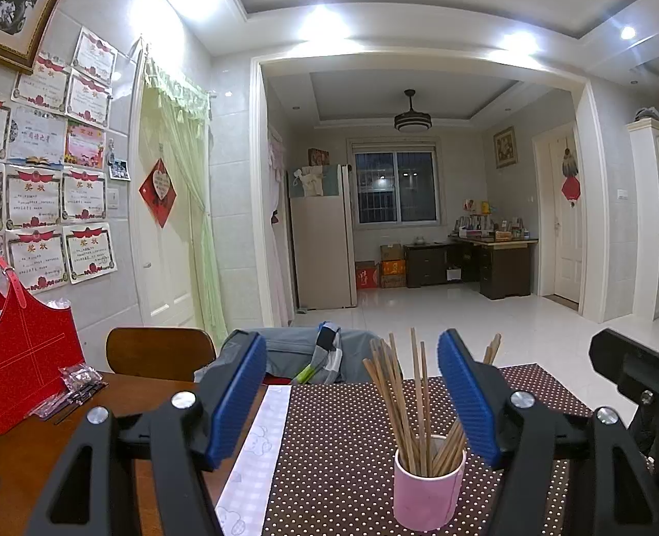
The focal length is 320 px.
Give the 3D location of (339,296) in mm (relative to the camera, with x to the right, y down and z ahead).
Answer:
(113, 343, 3802)

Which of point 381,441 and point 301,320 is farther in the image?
point 301,320

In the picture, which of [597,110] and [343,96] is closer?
[597,110]

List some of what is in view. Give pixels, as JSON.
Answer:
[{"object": "red bag", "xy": [14, 359]}, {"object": "table", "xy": [40, 457]}]

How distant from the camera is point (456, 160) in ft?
14.935

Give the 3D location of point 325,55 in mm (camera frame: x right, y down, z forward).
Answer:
(-55, -1628, 2043)

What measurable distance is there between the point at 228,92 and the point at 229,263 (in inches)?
52.01

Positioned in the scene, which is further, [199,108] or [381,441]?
[199,108]

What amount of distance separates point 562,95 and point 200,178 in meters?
3.661

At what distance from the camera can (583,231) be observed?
242.7 centimetres

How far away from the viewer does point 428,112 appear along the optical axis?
13.144 ft

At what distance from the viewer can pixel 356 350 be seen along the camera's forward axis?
770 mm

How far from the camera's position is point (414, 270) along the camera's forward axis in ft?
14.914

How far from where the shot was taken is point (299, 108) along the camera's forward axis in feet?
11.709

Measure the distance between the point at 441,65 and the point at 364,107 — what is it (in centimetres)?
186.6

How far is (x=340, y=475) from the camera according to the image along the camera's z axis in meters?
0.391

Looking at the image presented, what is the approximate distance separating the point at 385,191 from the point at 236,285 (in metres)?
3.193

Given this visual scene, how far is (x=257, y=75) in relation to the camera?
2082 mm
